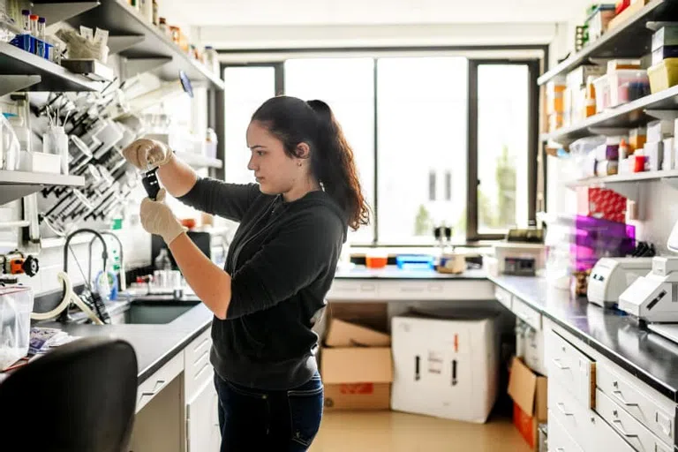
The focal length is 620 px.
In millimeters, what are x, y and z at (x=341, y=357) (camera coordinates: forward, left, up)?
(3861, -14, -812)

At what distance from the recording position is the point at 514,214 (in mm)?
4625

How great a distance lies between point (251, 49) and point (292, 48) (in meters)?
0.31

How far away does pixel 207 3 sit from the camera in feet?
12.2

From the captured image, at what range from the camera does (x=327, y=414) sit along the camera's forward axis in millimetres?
3859

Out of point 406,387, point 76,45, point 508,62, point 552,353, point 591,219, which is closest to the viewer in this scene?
point 76,45

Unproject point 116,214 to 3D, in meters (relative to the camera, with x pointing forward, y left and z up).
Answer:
(3.09, 1.10, 0.06)

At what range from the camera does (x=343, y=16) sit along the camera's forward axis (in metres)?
4.07

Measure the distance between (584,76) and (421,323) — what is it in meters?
1.68

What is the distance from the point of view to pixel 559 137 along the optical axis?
3385 millimetres

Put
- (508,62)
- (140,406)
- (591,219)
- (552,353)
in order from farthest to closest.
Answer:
(508,62)
(591,219)
(552,353)
(140,406)

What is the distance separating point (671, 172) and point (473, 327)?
1784mm

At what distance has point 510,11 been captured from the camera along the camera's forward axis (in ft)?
13.0

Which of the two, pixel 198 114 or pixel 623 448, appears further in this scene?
pixel 198 114

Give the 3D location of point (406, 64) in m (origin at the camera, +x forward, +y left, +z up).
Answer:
(4.60, -0.50, 1.19)

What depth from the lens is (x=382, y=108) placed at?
15.1 ft

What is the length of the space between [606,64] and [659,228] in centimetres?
83

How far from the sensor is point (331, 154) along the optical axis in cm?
165

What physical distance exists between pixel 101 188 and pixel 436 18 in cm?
251

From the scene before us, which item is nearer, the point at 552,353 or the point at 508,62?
the point at 552,353

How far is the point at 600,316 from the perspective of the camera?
2391mm

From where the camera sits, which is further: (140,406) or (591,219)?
(591,219)

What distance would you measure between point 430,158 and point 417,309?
45.4 inches
